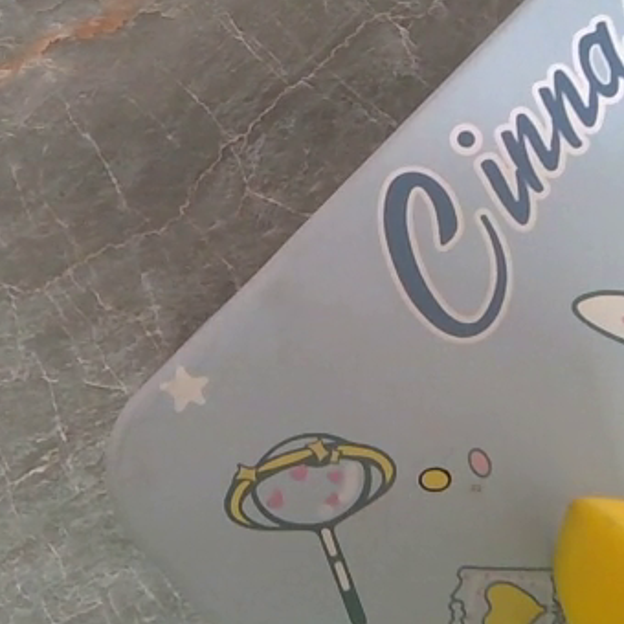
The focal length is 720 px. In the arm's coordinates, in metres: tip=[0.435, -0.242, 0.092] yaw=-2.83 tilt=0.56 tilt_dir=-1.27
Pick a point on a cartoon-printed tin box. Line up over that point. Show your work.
Cartoon-printed tin box: at (544, 309)
Going straight down, the gripper lands at: (220, 515)
Error right in the image: about 0.045 m
Error up in the image: about 0.029 m
Image right, in the arm's axes = (cos(yaw), sin(yaw)) = (cos(-2.83), sin(-2.83)) = (-0.952, -0.307)
Image up, in the arm's axes = (-sin(yaw), cos(yaw)) = (0.307, -0.952)
Move = error right * image right + error up * image up = 0.045 * (-0.952, -0.307) + 0.029 * (0.307, -0.952) = (-0.034, -0.041) m
New position = tip + move = (0.435, -0.242) + (-0.034, -0.041) = (0.401, -0.283) m
Length of the move = sqrt((-0.034)^2 + (-0.041)^2) = 0.053 m
Already lined up (within 0.02 m)? 0.053 >= 0.02, so no
